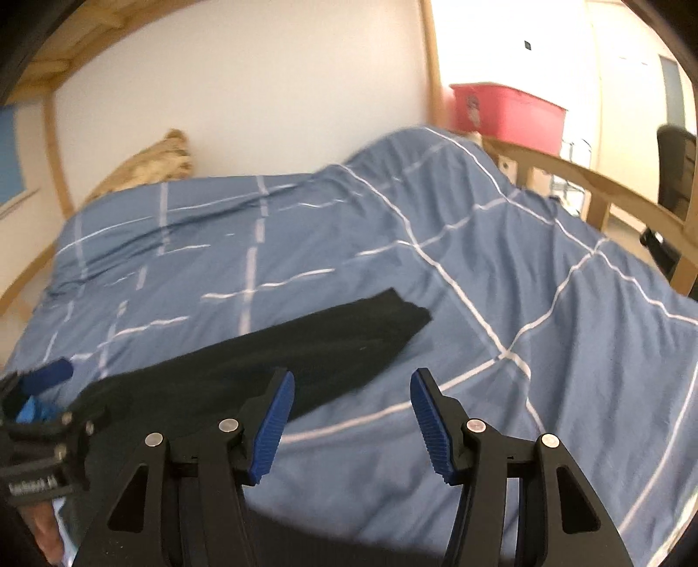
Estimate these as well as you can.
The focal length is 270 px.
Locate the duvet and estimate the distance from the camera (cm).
(473,334), 32.2 centimeters
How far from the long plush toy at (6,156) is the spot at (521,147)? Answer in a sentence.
I can't tell, because I don't see any long plush toy.
